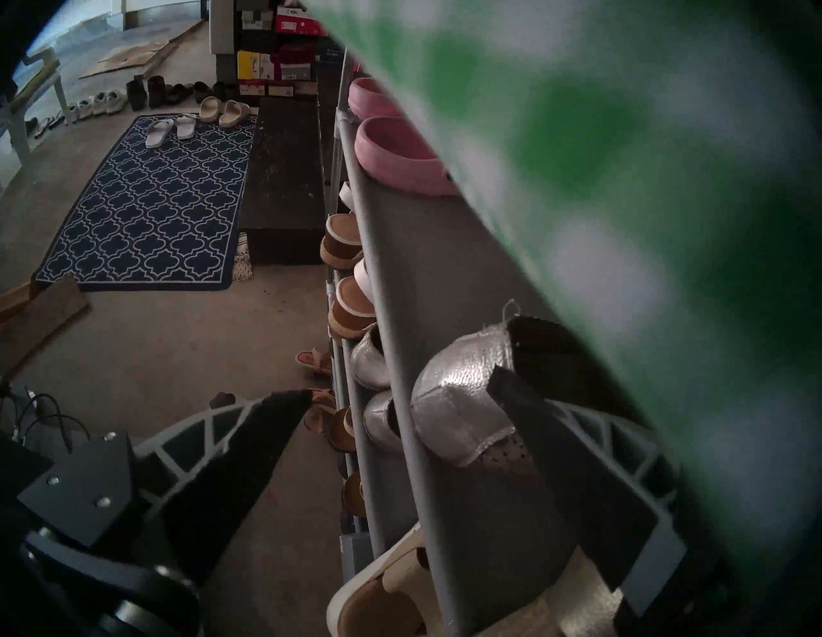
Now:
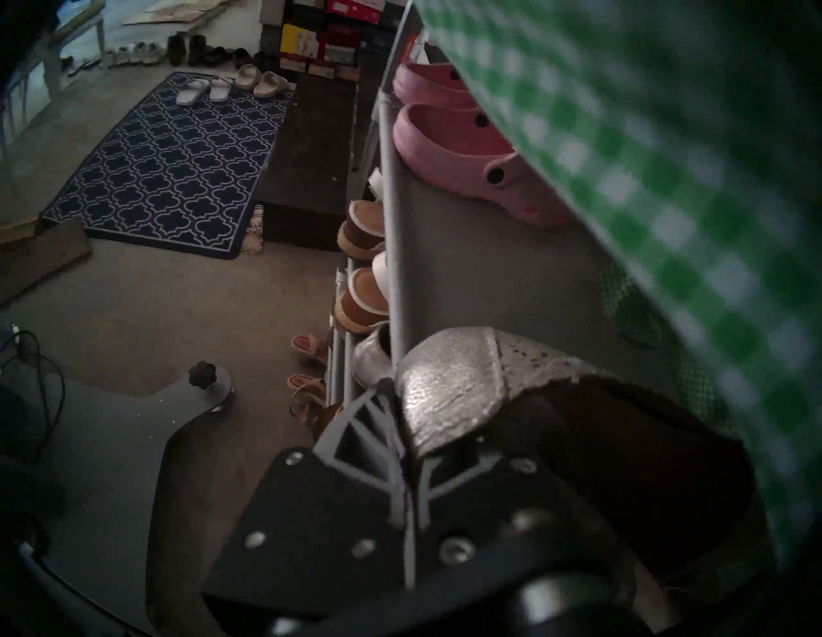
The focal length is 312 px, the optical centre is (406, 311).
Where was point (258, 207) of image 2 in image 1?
[242, 234]
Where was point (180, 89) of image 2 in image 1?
[147, 132]
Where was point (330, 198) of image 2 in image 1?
[309, 214]
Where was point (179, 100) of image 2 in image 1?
[148, 144]
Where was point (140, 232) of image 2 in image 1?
[133, 278]
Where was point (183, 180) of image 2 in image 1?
[165, 221]
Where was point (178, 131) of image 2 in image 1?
[151, 174]
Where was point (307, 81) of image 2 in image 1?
[268, 103]
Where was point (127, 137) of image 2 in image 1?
[104, 188]
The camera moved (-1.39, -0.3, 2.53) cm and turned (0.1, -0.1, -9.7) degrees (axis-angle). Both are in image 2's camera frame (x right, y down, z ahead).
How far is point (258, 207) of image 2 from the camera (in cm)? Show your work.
Match in image 1: (242, 234)
Lens distortion: small
Without the rotation = (242, 234) rotated by (-0.1, 0.1, 9.7) degrees = (258, 208)
Parallax in y = 208 - 207 = 1 px, too small to triangulate
Estimated depth ≈ 109.2 cm
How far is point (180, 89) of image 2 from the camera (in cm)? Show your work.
Match in image 1: (147, 132)
Lens distortion: too large to triangulate
Estimated depth ≈ 129.7 cm
